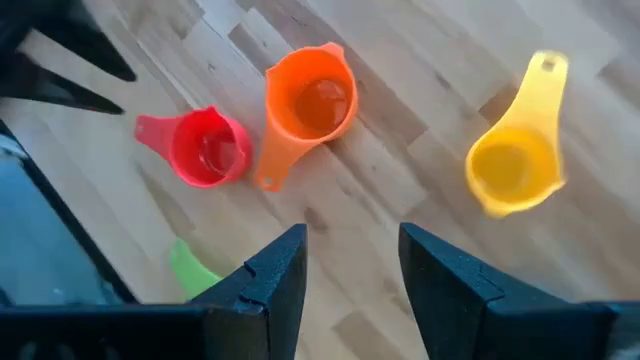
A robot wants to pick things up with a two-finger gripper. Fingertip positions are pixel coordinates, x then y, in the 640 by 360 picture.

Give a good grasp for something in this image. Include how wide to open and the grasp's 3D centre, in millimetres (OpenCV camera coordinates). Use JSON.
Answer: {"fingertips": [[262, 121], [300, 109]], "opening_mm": 43, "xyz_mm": [-46, -66, 330]}

